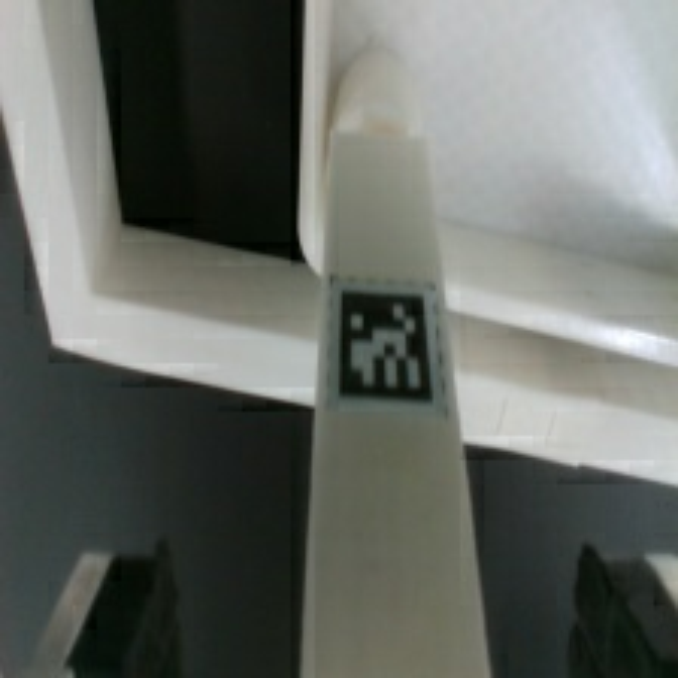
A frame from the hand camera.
**Question:** Ranking the spot at pixel (258, 597) and the spot at pixel (458, 228) by distance from the camera, which comes out farther? Use a full sentence.
**Answer:** Of the spot at pixel (258, 597) and the spot at pixel (458, 228), the one with the larger depth is the spot at pixel (258, 597).

**Question:** I'd like to know how much farther the spot at pixel (49, 367) is than the spot at pixel (618, 325) from where the camera is. Give it in m. Use a full sentence.
**Answer:** From the camera, the spot at pixel (49, 367) is more distant than the spot at pixel (618, 325) by 0.063 m.

**Question:** Please give distance of the spot at pixel (146, 410) from the spot at pixel (618, 325). Give it in m. Use a full sentence.
**Answer:** The distance from the spot at pixel (146, 410) to the spot at pixel (618, 325) is 0.224 m.

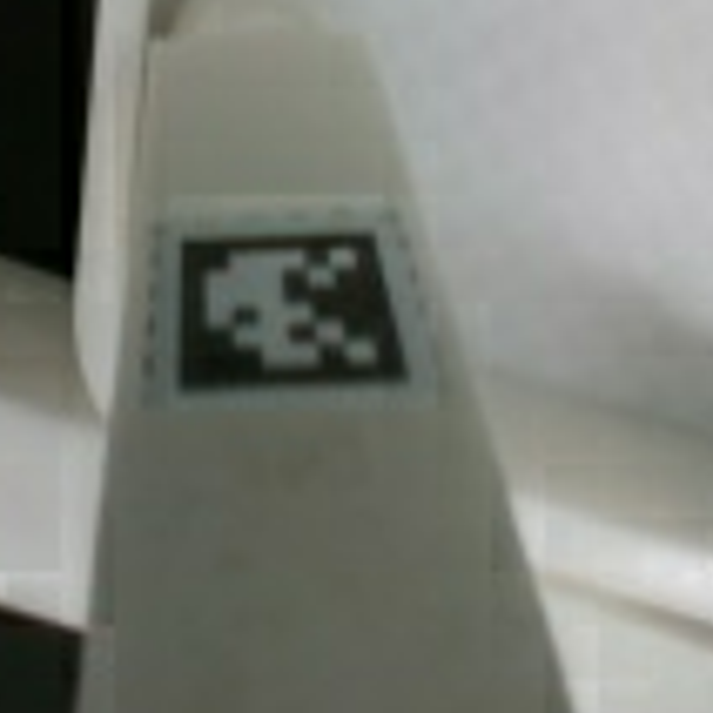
**Question:** Ranking the spot at pixel (16, 635) and the spot at pixel (16, 380) by distance from the camera, which comes out farther? Use a full sentence.
**Answer:** Of the spot at pixel (16, 635) and the spot at pixel (16, 380), the one with the larger depth is the spot at pixel (16, 635).

**Question:** Please give distance of the spot at pixel (36, 628) from the spot at pixel (16, 635). Give it in m. Use a full sentence.
**Answer:** The distance from the spot at pixel (36, 628) to the spot at pixel (16, 635) is 0.004 m.

